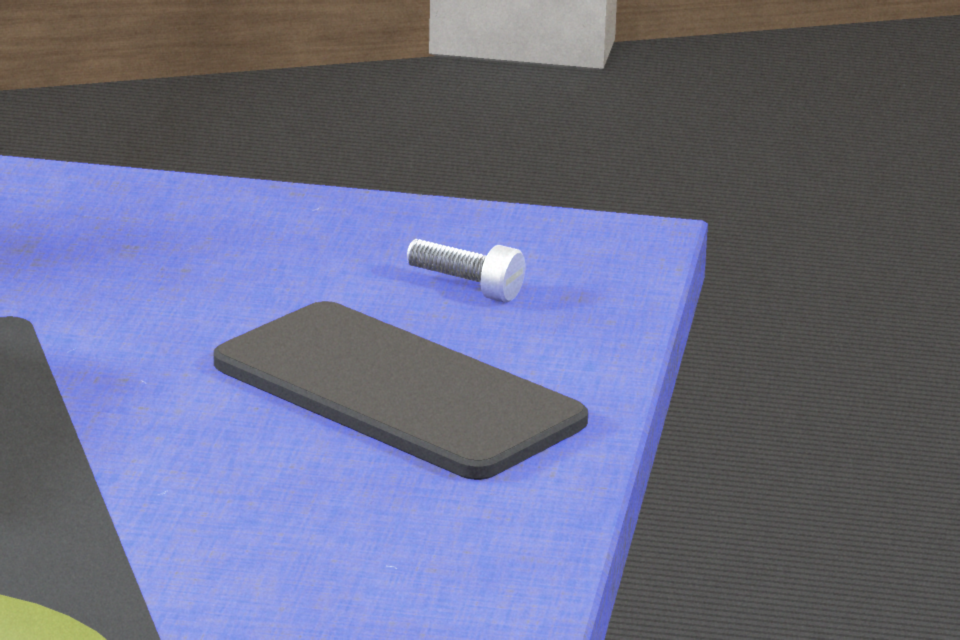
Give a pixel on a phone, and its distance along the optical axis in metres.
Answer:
[402,389], 1.370 metres

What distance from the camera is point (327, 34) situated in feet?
13.44

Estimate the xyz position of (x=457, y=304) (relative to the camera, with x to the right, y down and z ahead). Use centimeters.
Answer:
(-0.9, -0.6, 146.2)

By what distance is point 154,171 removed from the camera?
1.58 metres

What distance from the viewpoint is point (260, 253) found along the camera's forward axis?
1.50 meters

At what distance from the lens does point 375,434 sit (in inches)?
53.00

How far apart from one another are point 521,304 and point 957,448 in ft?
6.10

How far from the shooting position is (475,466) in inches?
51.87

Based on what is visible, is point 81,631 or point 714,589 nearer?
point 81,631

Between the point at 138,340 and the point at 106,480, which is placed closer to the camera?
the point at 106,480

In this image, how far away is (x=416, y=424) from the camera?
134.4 cm

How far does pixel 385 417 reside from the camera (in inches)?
53.08

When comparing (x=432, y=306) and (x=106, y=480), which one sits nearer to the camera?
(x=106, y=480)

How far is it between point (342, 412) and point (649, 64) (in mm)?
2816

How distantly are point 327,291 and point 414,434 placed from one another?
150 millimetres

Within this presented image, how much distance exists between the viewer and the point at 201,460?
1.33 metres

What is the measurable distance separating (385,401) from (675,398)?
2.00m

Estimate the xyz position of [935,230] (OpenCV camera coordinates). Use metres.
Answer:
(0.483, -0.095, 3.722)
